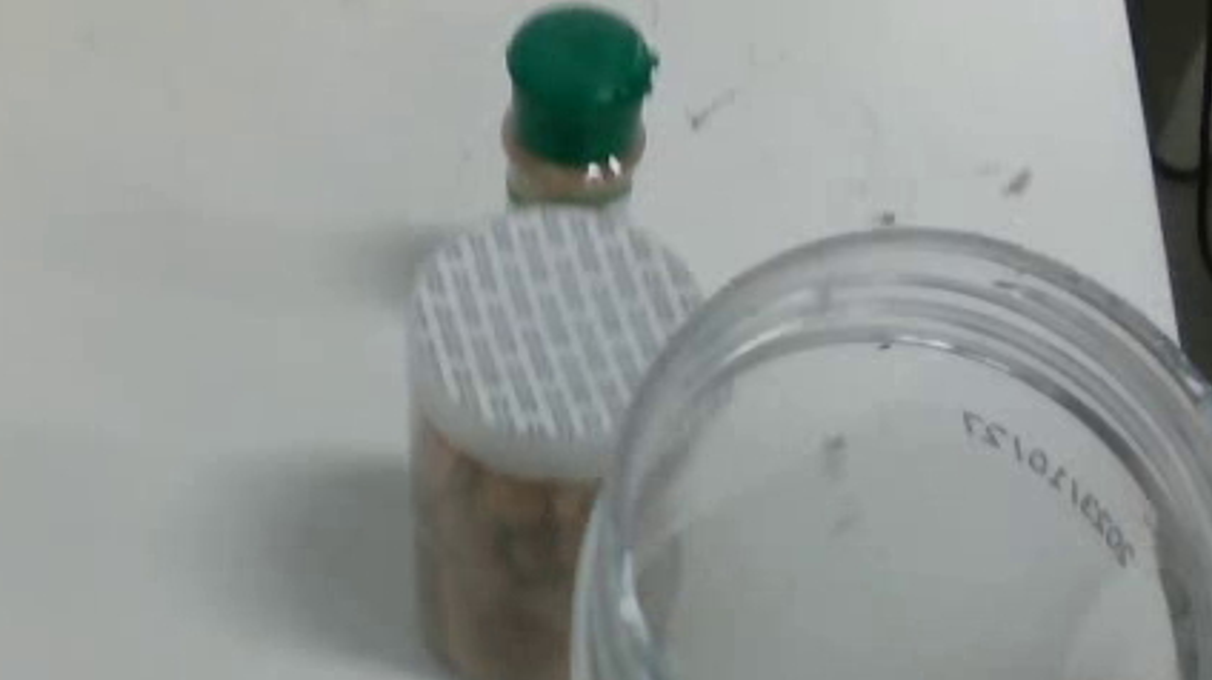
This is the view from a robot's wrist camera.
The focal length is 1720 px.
open gripper how much for the green cap, in centimetres? Leave out the unit. Answer: 3.3
Work out how far the green cap is from the camera's viewpoint. Answer in centimetres. Leave out the unit. Answer: 42.9
